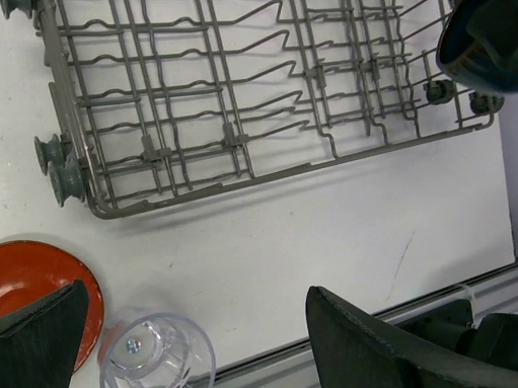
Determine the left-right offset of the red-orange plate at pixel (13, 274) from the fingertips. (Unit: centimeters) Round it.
Left by 15 cm.
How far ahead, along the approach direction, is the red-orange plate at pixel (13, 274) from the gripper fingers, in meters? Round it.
0.09 m.
